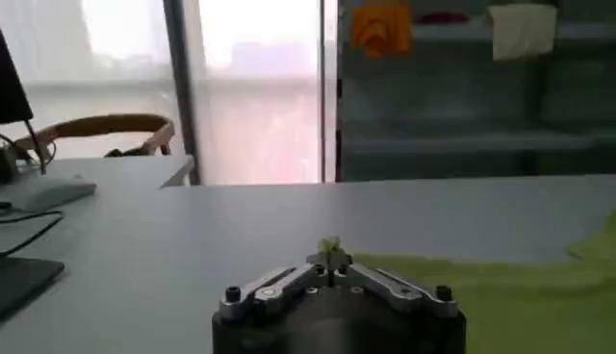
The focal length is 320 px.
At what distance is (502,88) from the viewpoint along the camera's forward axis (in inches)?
54.94

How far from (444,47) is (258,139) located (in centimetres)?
96.1

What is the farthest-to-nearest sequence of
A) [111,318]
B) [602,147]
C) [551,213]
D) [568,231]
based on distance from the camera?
[602,147] → [551,213] → [568,231] → [111,318]

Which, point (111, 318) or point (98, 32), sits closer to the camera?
point (111, 318)

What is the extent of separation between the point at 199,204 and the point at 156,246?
0.12m

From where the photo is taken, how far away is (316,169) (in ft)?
5.63

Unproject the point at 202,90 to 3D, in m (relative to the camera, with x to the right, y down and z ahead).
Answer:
(-0.532, -0.450, 1.585)

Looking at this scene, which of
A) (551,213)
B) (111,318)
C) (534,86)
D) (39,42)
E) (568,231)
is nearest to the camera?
(111,318)

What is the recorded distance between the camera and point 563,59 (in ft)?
4.08

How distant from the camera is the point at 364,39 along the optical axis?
3.138ft

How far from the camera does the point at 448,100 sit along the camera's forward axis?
4.615 ft

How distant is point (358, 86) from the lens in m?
1.37

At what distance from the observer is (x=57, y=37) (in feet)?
4.92

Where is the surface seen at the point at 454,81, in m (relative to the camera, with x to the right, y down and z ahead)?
(0.636, -0.435, 1.378)

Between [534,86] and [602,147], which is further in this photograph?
[534,86]

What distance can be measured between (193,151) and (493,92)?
1.48 meters

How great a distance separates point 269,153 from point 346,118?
1.585ft

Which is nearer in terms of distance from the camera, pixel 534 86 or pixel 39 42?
pixel 534 86

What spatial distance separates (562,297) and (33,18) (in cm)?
210.2

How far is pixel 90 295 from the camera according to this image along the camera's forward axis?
289mm

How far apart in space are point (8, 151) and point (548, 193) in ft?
3.10

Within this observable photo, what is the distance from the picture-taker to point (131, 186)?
0.55 meters

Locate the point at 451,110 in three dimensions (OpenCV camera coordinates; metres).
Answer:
(0.643, -0.318, 1.423)
